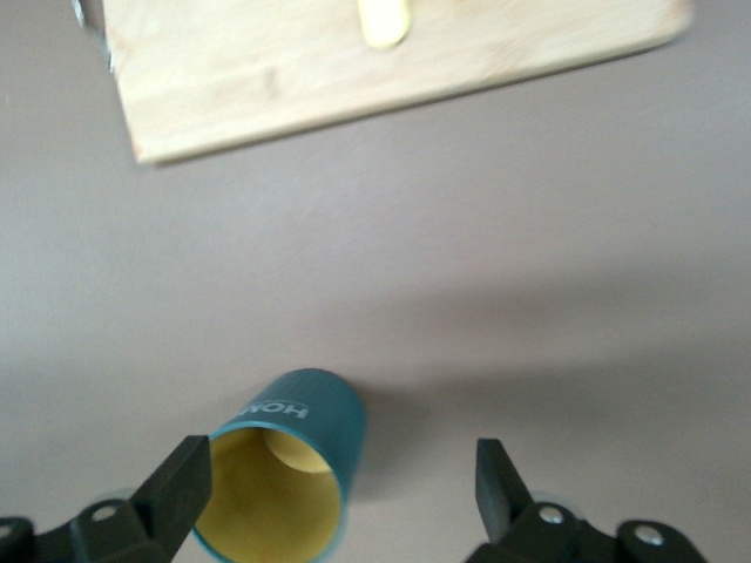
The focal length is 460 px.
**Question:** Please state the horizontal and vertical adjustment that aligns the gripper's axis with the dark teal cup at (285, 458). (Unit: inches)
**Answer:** You'd move 2.0in left and 2.9in down.

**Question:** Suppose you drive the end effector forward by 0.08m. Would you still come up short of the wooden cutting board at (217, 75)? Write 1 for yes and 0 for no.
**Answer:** 1

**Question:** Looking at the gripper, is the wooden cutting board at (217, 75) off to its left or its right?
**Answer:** I'm going with left.

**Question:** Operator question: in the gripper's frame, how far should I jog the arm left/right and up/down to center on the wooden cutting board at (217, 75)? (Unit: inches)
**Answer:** The gripper should go 3.5in left and 6.9in up.

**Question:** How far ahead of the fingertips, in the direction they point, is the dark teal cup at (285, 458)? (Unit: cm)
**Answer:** That'd be 13.4cm.

